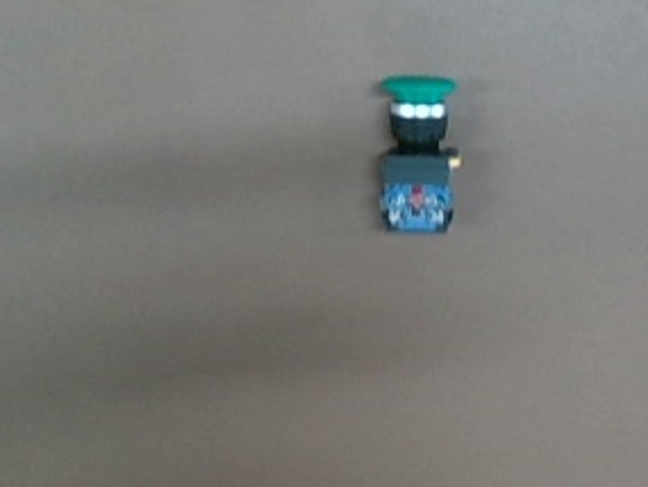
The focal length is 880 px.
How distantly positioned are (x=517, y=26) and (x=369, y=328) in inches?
7.14

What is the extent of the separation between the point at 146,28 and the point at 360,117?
0.386ft

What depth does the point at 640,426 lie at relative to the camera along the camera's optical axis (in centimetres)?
48.1

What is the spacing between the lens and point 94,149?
0.487m

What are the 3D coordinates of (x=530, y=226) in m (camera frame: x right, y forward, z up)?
(0.112, 0.466, 0.009)

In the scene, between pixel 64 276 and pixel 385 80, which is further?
pixel 64 276

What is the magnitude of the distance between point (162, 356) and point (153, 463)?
0.210 ft

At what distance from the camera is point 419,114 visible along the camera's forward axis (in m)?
0.440

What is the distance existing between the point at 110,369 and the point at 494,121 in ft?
0.824

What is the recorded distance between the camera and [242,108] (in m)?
0.472

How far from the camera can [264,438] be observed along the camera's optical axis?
511 mm

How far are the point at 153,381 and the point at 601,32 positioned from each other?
1.012ft

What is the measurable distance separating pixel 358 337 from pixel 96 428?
156 millimetres

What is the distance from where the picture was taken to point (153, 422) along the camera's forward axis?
0.517 meters

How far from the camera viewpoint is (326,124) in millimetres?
469

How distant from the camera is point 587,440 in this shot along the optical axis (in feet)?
1.598

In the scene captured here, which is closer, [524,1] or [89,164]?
[524,1]

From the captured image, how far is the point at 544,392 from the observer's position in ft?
1.589

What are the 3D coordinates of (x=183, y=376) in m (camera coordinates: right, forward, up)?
(-0.076, 0.509, -0.073)

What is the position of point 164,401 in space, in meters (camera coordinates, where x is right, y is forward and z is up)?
(-0.086, 0.514, -0.088)
